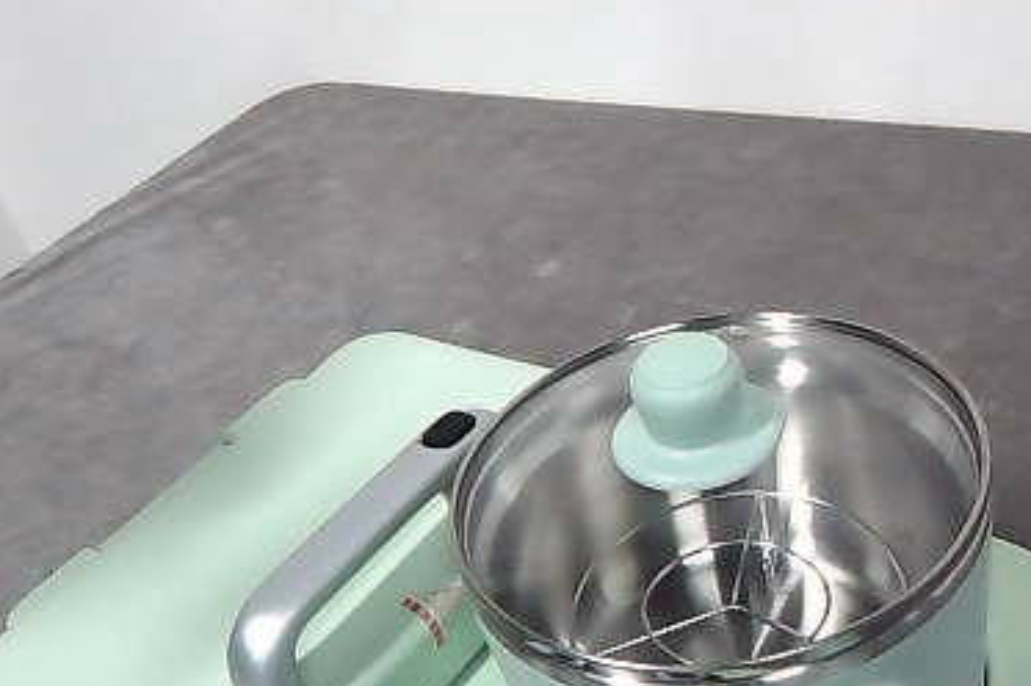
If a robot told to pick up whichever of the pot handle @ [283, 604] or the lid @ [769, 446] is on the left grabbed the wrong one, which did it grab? the lid
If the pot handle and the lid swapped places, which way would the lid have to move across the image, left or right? left
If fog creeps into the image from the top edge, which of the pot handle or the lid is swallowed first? the lid
